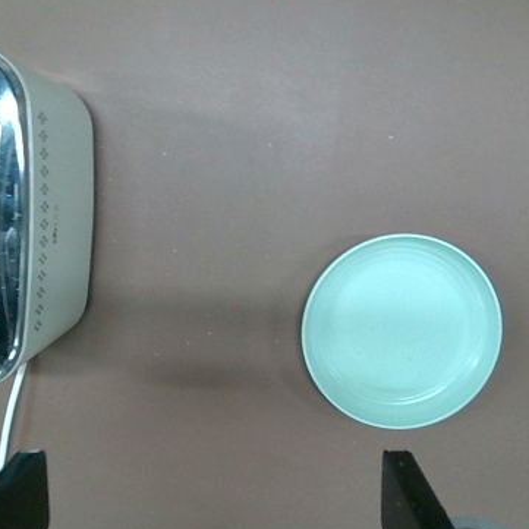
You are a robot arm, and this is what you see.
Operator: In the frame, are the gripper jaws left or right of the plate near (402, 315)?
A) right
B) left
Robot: B
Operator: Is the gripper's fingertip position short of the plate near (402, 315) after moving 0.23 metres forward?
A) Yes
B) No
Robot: A
